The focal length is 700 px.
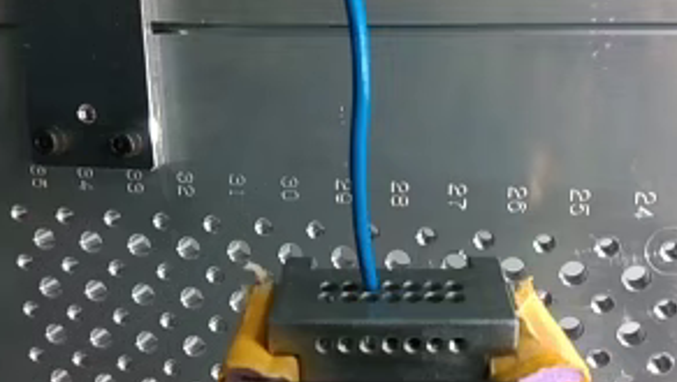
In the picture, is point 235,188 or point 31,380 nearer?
point 235,188

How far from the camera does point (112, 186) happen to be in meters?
0.268

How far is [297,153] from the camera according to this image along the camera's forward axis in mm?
247

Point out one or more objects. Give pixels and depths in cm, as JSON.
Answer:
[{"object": "smooth metal strip", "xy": [578, 89], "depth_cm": 21.8}]

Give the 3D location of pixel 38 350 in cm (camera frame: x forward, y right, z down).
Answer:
(29.4, -12.3, 6.6)

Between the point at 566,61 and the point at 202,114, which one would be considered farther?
the point at 202,114

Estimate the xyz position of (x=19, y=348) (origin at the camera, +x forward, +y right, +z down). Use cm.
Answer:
(29.6, -13.1, 6.5)

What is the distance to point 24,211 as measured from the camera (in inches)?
11.09

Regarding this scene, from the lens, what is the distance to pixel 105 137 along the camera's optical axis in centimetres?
25.9

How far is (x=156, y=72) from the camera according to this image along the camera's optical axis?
25.3cm

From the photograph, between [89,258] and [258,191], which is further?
[89,258]

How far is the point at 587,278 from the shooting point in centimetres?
23.0

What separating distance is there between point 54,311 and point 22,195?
0.158ft

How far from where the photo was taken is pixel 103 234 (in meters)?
0.274

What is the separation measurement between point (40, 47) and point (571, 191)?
0.192 metres

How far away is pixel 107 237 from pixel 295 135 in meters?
0.087

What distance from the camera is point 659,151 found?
0.216 meters

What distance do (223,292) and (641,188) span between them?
0.503 ft
